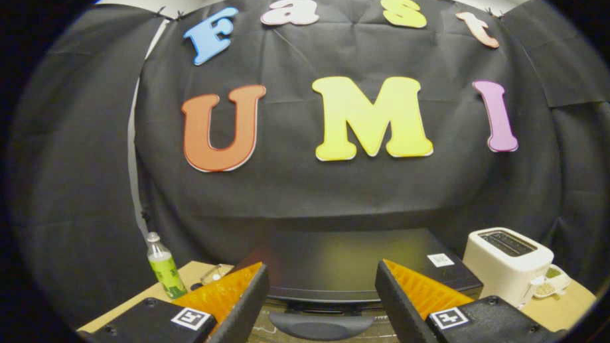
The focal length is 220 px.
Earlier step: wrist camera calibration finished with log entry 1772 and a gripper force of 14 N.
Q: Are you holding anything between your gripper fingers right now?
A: No, there is nothing held between my gripper fingers.
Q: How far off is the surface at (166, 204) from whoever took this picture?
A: 64.9 cm
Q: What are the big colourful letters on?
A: A black cloth backdrop
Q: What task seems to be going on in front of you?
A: Unclear; the gripper is open and empty
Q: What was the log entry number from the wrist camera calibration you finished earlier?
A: 1772
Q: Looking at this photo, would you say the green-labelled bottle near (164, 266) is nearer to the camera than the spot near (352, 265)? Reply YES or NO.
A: NO
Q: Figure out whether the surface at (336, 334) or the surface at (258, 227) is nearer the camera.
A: the surface at (336, 334)
